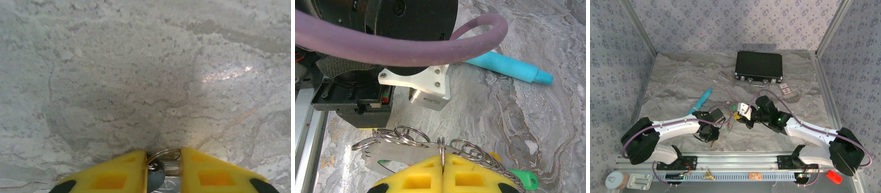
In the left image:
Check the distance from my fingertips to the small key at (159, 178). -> around 9 millimeters
